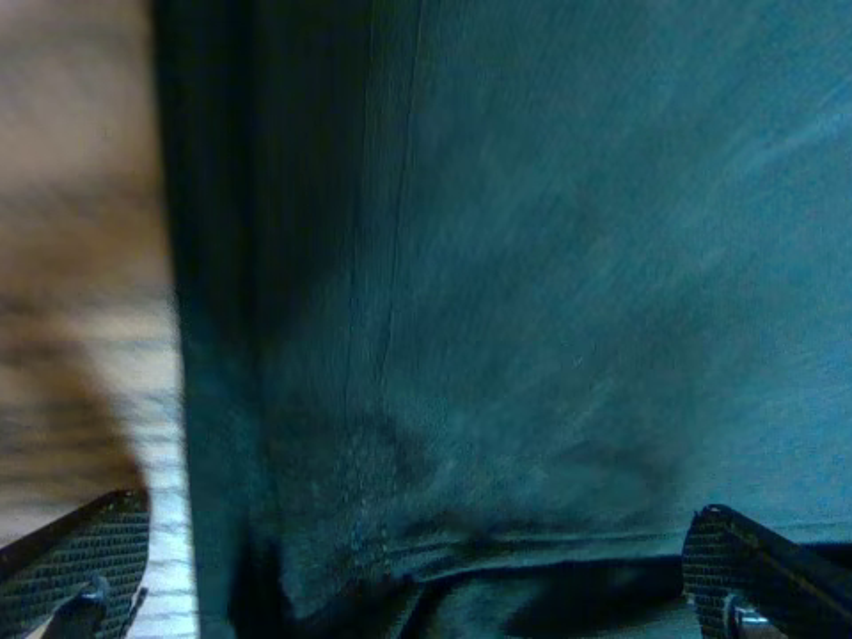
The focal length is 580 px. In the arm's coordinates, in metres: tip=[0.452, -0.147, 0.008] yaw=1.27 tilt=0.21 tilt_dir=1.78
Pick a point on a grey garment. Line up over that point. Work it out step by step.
Grey garment: at (622, 220)
Where the gripper would land: (402, 477)
Error right in the picture ≈ 0.037 m
Error up in the picture ≈ 0.047 m
Picture right, in the arm's axes = (cos(yaw), sin(yaw)) = (cos(1.27), sin(1.27)) = (0.296, 0.955)
Picture up, in the arm's axes = (-sin(yaw), cos(yaw)) = (-0.955, 0.296)
Move = error right · picture right + error up · picture up = 0.037 · (0.296, 0.955) + 0.047 · (-0.955, 0.296) = (-0.034, 0.049) m
Target = tip + move = (0.452, -0.147) + (-0.034, 0.049) = (0.418, -0.098) m
Distance to move = √((-0.034)² + 0.049²) = 0.060 m
Lined up to begin with (within 0.02 m)? 0.060 ≥ 0.02, so no
